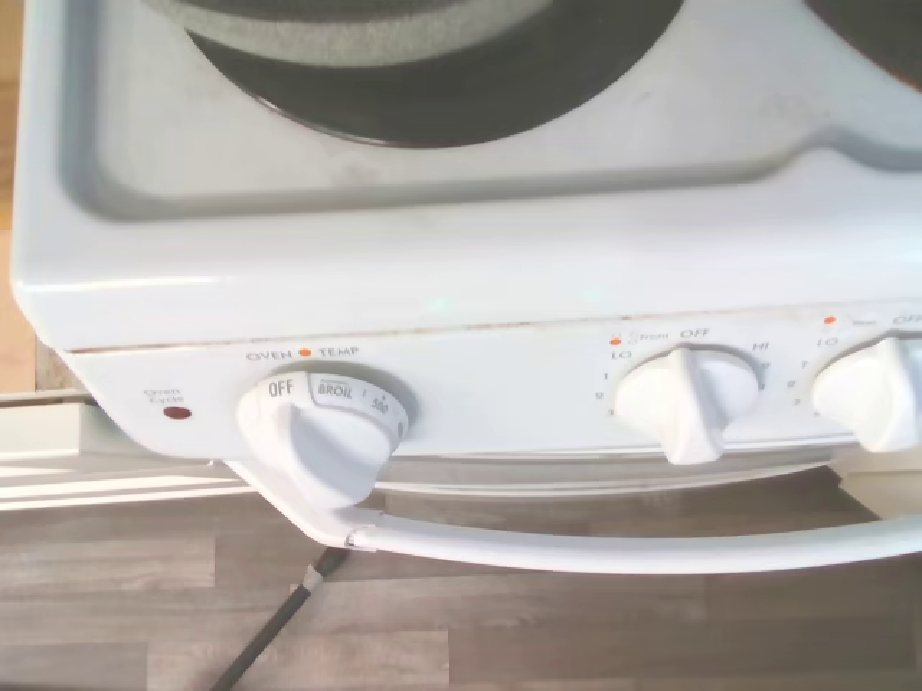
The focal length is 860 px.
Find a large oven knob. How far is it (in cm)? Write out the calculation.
Position in the image: (324, 425)
Opposite edges: (266, 378), (378, 471)
Apparent size = sqrt((378 - 266)^2 + (471 - 378)^2) = 146 px
True size: about 5.3 cm
Distance = focal length * true size / apparent size = 860 * 5.3 / 146 = 31.2 cm
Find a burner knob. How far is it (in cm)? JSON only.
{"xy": [690, 400], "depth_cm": 28.6}
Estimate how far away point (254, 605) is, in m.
1.18
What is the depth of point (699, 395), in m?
0.29
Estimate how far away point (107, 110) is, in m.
0.28
